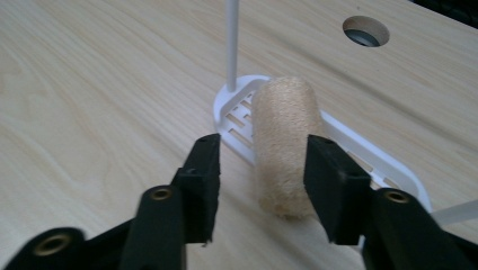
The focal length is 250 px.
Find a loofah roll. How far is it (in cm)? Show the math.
Location: (285, 115)
Opposite edges: (284, 77), (292, 216)
Apparent span = sqrt((292 - 284)^2 + (216 - 77)^2) = 139 px
Real span ≈ 8.6 cm
Distance = focal length * real span / apparent span = 250 * 8.6 / 139 = 15.5 cm
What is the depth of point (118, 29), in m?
0.246
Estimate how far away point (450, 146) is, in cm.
19.5
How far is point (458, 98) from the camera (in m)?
0.218
